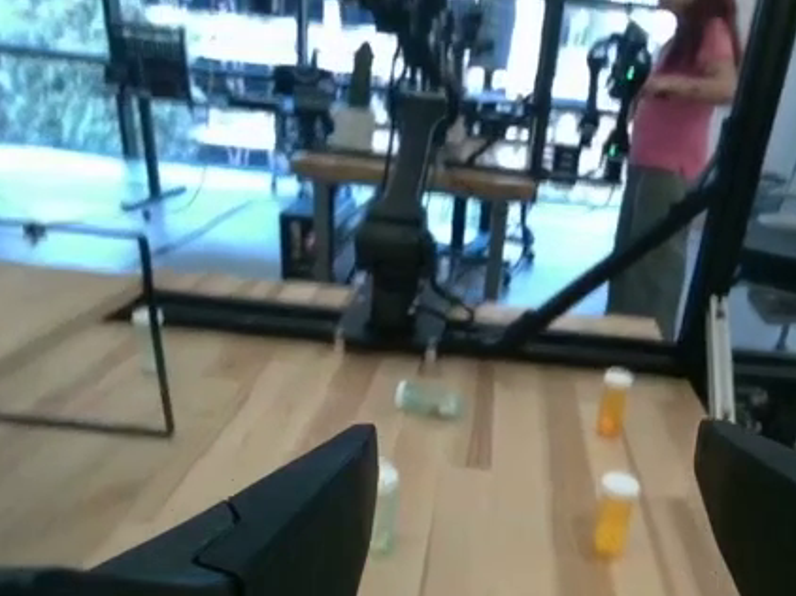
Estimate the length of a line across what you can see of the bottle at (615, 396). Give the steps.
Actual size ≈ 7.0 cm
Edge pixels: (608, 437), (620, 368)
Size in pixels = √((620 - 608)² + (437 - 368)²) = 70 px
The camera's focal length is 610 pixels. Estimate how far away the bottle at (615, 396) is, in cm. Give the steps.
Depth = focal length · actual size / size in pixels = 610 · 7.0 / 70 = 61.0 cm
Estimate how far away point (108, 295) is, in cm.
43.7
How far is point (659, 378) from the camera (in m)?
0.745
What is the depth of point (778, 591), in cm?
8.2
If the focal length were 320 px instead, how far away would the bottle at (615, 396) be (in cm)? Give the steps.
Depth = focal length · actual size / size in pixels = 320 · 7.0 / 70 = 32.0 cm
